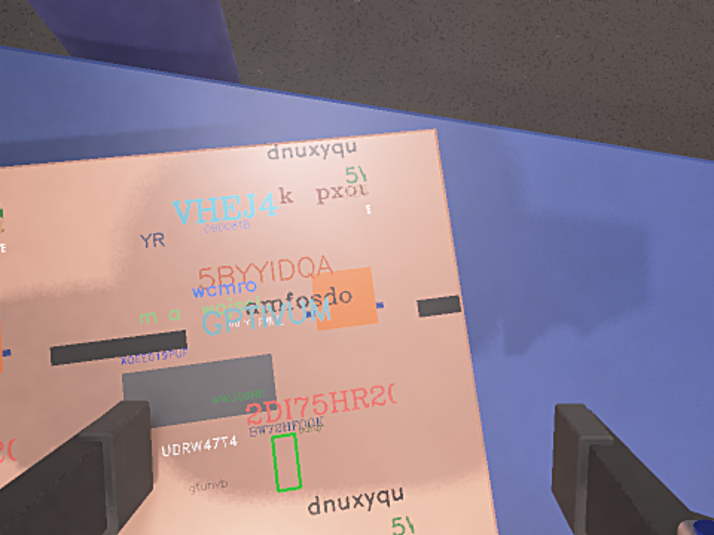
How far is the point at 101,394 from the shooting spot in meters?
0.140

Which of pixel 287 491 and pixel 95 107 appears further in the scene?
pixel 95 107

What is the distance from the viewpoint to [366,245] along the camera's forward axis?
149 millimetres

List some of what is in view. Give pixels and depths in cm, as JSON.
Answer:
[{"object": "box", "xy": [213, 323], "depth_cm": 14.4}]

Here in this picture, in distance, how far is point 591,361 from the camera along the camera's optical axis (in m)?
0.204

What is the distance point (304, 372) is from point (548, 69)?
0.943m

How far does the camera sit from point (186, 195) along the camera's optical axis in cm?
14.8

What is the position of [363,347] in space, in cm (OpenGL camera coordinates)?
(0.2, -1.8, -14.5)

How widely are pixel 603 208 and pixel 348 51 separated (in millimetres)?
805

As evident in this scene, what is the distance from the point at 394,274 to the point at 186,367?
0.169 ft

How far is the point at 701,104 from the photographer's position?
3.209 feet

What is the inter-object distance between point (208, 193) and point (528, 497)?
134 mm

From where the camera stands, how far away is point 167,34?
1.037ft

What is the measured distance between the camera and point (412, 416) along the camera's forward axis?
0.144 metres

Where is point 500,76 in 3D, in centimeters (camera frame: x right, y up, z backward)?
(22.2, 29.5, -96.2)

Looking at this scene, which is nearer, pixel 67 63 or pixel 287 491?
pixel 287 491

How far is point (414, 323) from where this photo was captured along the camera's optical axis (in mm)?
147

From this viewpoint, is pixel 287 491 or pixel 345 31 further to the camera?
pixel 345 31
